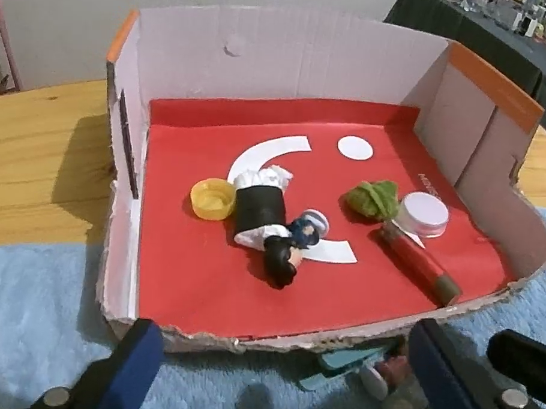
**Pushing the red cylinder near column 416, row 258 rightward: does that bring it nearer the image centre?**
no

**Pick the item nearer the photo's right edge: the yellow cap near column 213, row 198 or the red cylinder near column 416, row 258?**
the red cylinder

**After exchanging the two side halves of this picture, would the left half contain the white round lid near column 425, row 214?**
yes

**If you push the white round lid near column 425, row 214 toward the centre of the photo, on which side of it are you, left or right?**
right

